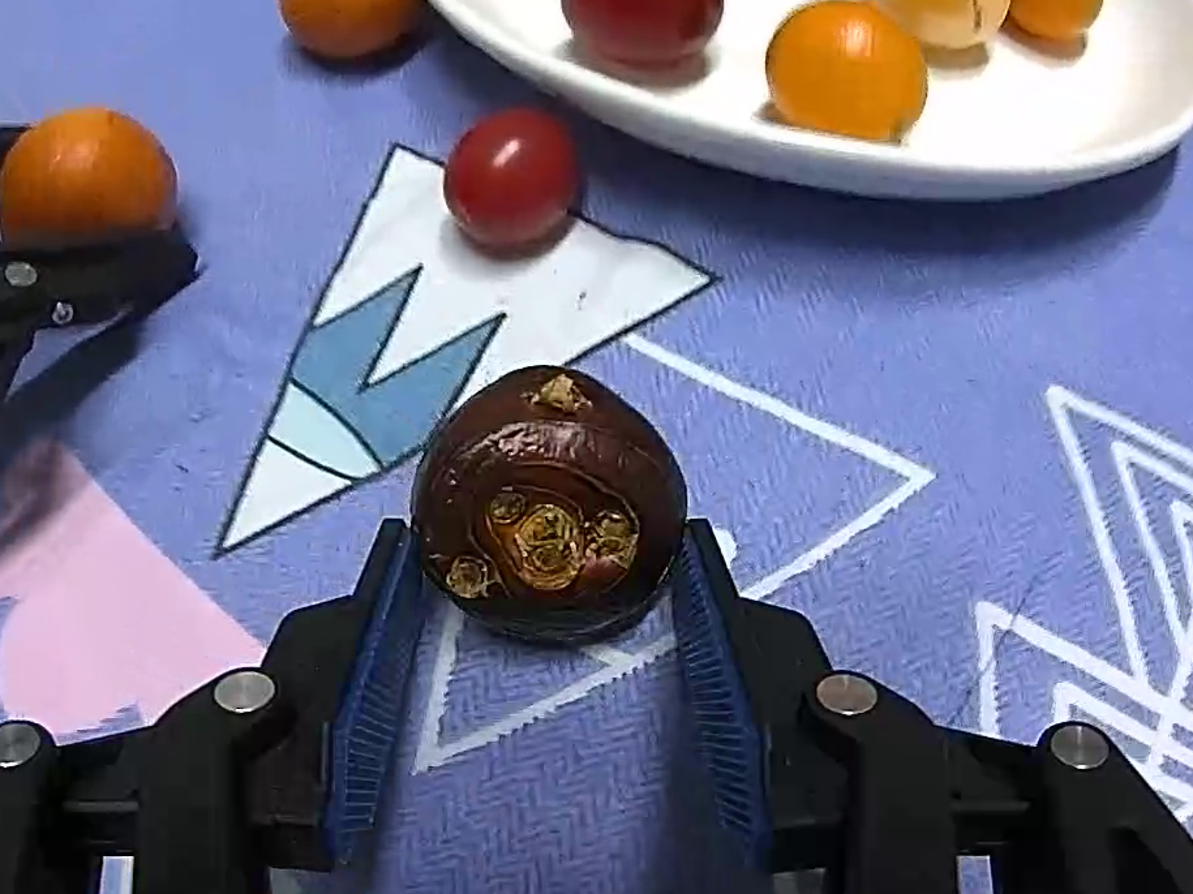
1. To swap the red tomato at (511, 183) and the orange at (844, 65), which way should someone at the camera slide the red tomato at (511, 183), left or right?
Right.
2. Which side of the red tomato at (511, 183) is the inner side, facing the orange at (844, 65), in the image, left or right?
Right.
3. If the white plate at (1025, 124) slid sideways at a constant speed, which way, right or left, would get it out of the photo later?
Left.
